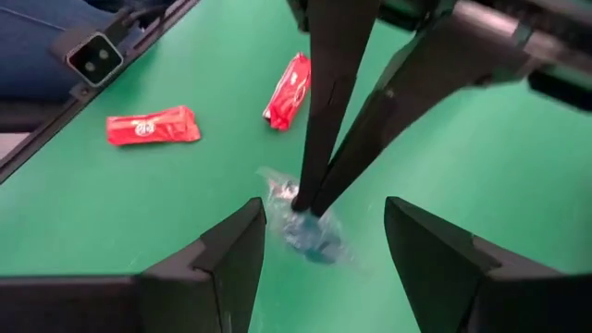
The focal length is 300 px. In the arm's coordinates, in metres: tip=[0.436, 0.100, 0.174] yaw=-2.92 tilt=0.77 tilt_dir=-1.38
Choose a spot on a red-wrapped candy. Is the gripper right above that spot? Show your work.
Red-wrapped candy: pixel (165, 126)
Where the gripper would land: (323, 217)
Offset right in the image ≈ -0.131 m
Offset up in the image ≈ 0.122 m
Image right, in the arm's axes = (cos(yaw), sin(yaw)) = (cos(-2.92), sin(-2.92)) = (-0.976, -0.220)
Image up, in the arm's axes = (-sin(yaw), cos(yaw)) = (0.220, -0.976)
Move = offset right * image right + offset up * image up = -0.131 * (-0.976, -0.220) + 0.122 * (0.220, -0.976) = (0.155, -0.090) m
Goal = tip + move = (0.436, 0.100) + (0.155, -0.090) = (0.591, 0.010) m
Distance to move = sqrt(0.155^2 + (-0.090)^2) = 0.179 m
Lined up (within 0.02 m)? 0.179 >= 0.02, so no
